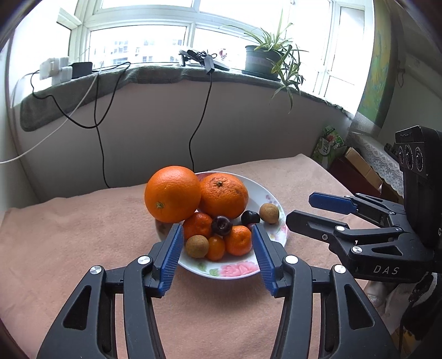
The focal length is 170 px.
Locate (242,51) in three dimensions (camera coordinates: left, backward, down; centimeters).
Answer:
(-19.2, -100.6, -101.8)

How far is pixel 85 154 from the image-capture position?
0.30 m

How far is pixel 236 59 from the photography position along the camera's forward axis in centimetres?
101.5

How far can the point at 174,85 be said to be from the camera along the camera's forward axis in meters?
0.33

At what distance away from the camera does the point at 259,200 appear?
263 millimetres

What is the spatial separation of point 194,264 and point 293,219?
109 mm

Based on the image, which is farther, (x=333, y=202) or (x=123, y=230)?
(x=123, y=230)

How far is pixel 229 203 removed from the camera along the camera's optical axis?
207mm

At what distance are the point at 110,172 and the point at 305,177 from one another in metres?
0.49

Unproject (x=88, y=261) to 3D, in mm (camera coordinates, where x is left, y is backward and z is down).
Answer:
(166, -153, 100)

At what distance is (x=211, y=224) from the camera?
0.19 meters

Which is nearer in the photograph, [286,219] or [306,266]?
[306,266]

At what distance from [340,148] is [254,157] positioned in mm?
511

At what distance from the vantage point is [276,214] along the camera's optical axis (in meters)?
0.22

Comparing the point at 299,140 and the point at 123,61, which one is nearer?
the point at 299,140

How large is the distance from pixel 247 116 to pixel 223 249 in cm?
40.7

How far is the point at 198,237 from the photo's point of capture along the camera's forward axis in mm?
171

